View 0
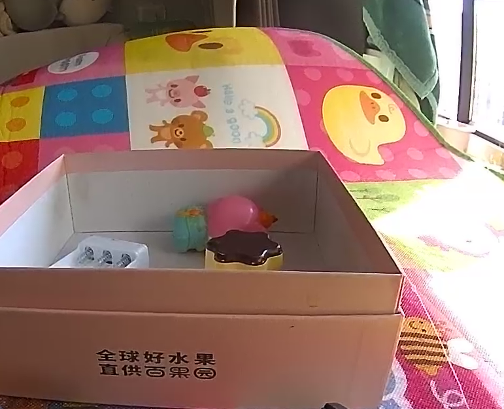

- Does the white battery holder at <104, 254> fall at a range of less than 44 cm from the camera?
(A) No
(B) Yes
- (B) Yes
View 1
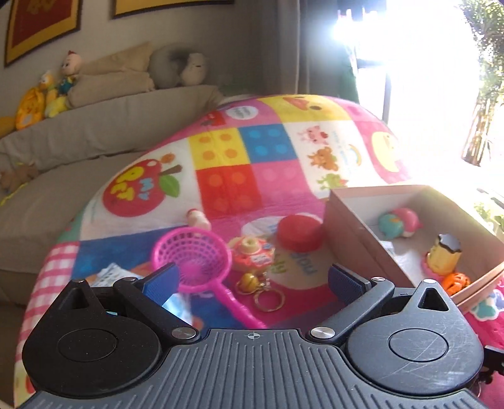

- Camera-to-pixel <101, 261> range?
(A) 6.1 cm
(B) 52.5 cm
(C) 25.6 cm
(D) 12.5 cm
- (C) 25.6 cm
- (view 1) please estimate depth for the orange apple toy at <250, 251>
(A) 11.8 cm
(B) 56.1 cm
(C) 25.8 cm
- (C) 25.8 cm
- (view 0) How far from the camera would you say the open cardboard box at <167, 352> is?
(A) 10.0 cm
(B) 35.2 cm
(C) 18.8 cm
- (C) 18.8 cm
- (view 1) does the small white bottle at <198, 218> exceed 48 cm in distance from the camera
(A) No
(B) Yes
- (A) No
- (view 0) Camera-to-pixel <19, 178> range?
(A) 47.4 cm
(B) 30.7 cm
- (A) 47.4 cm
